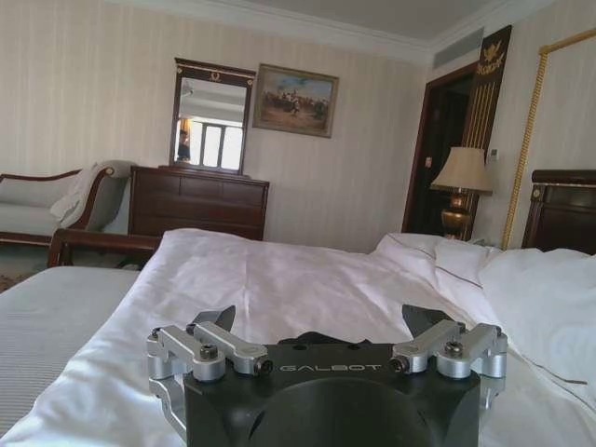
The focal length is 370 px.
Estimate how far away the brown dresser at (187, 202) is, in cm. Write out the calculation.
Actual size: about 112.8 cm
Opposite edges: (131, 199), (265, 207)
Size in the image = sqrt((265 - 131)^2 + (207 - 199)^2) = 134 px
Depth = focal length * actual size / size in the image = 370 * 112.8 / 134 = 311.5 cm
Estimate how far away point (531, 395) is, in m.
0.673
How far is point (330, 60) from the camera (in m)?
3.628
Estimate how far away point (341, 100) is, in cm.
371.1
